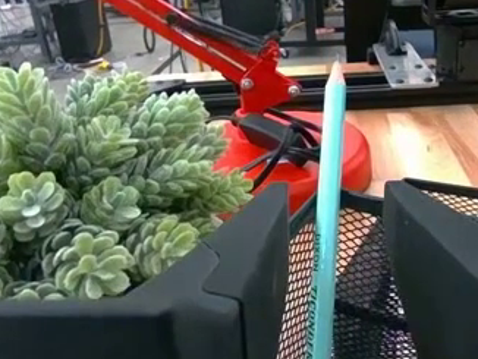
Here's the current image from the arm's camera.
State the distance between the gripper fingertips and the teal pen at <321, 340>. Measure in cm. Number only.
3.1
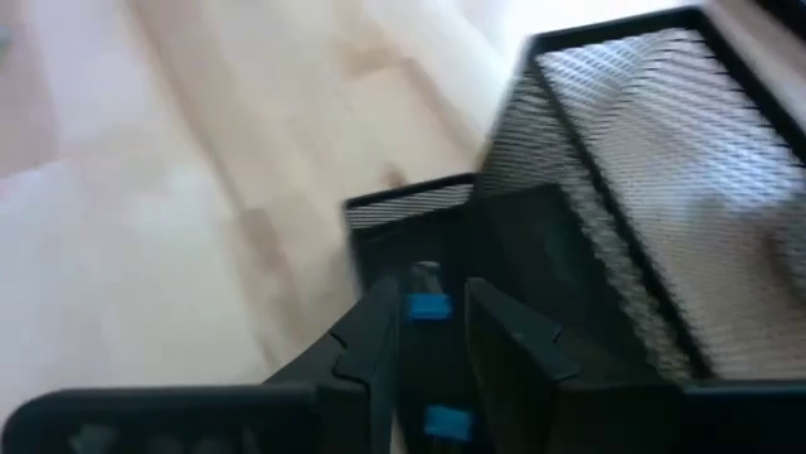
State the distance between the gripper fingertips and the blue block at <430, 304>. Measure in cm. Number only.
6.1
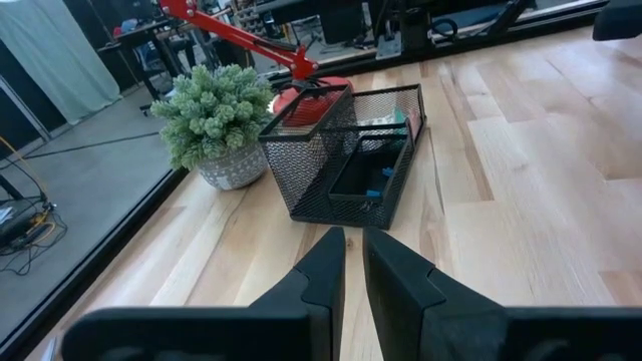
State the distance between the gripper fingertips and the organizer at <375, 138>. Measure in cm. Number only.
28.4
